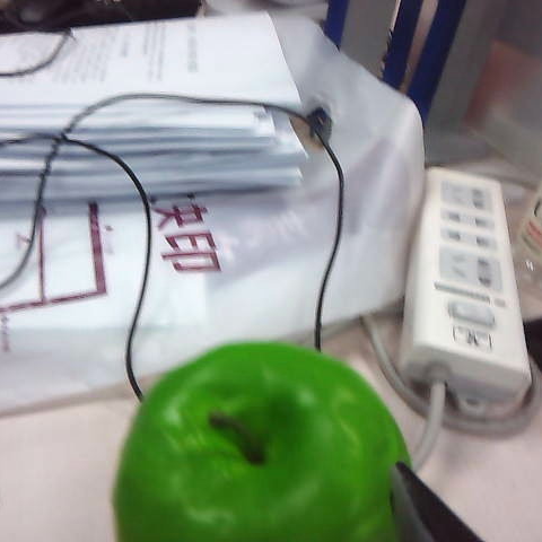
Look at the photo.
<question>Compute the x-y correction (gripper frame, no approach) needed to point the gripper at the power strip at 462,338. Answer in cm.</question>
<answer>right 11.7 centimetres, down 8.2 centimetres</answer>
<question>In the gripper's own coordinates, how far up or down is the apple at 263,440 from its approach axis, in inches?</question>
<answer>down 0.8 inches</answer>
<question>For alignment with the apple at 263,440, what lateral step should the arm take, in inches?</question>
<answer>right 0.6 inches</answer>
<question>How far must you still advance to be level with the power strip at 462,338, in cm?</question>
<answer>approx. 14.1 centimetres</answer>
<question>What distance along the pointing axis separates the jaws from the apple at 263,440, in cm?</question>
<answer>approx. 2.4 centimetres</answer>
